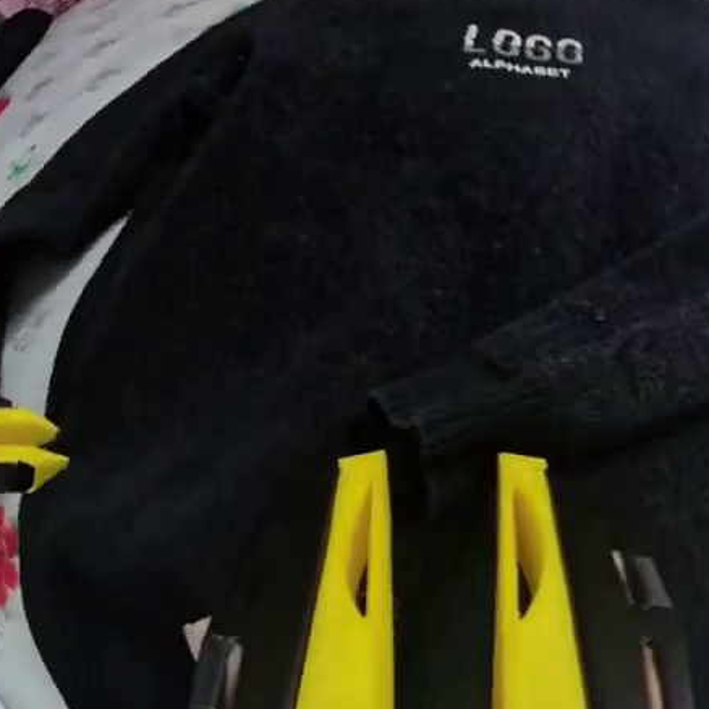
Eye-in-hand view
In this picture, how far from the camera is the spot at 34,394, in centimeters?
29.8 centimeters

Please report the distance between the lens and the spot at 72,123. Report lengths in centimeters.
51.0 centimeters

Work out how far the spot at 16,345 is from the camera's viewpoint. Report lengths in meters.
0.330 meters

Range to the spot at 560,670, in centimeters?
5.3 centimeters

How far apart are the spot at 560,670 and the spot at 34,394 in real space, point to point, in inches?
14.4 inches

